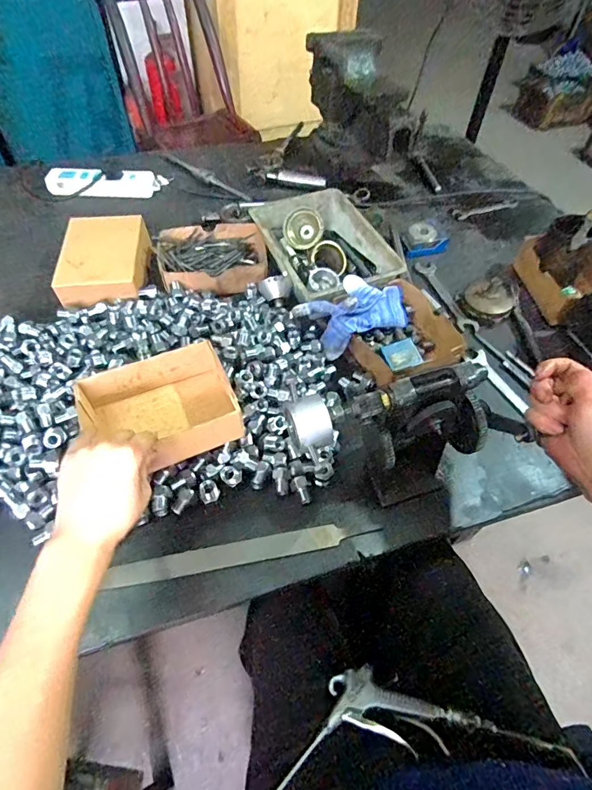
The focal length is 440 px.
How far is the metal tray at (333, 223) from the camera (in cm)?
72.9
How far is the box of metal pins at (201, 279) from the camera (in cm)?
72.6
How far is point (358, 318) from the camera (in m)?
0.58
